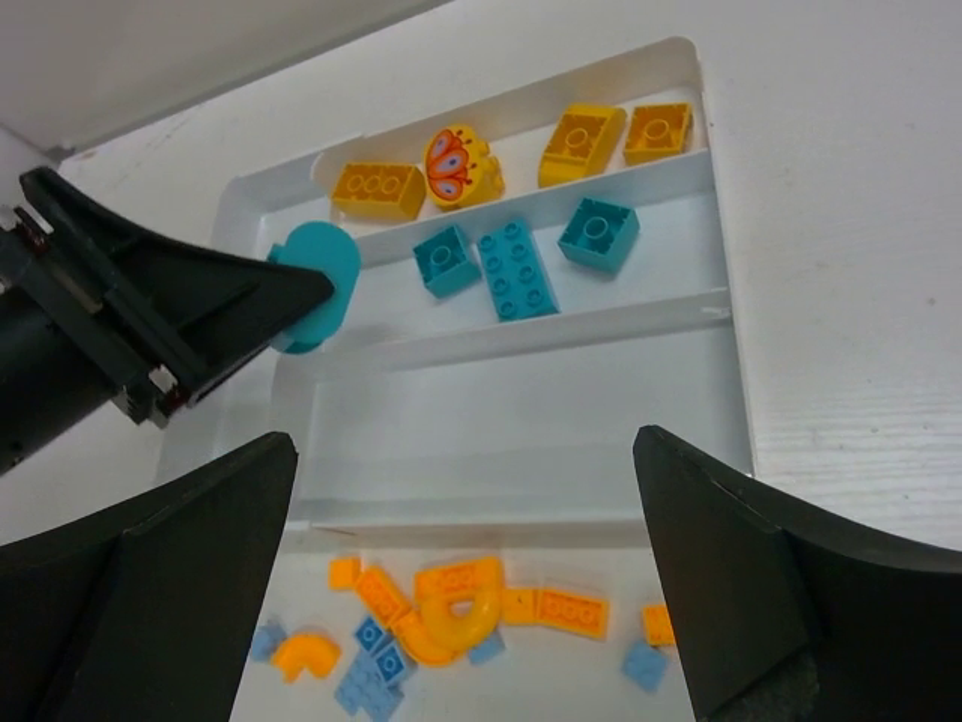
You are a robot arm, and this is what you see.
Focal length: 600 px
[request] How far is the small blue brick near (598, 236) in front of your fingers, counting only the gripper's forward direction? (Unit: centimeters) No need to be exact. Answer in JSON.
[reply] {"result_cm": 17}
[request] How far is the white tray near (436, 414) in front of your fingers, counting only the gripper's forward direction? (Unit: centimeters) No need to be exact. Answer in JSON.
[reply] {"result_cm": 12}
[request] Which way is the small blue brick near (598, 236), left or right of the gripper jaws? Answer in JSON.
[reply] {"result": "right"}
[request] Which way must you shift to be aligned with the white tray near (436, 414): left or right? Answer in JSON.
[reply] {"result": "left"}
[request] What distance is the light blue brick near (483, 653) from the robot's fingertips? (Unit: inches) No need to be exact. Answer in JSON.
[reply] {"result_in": 7}
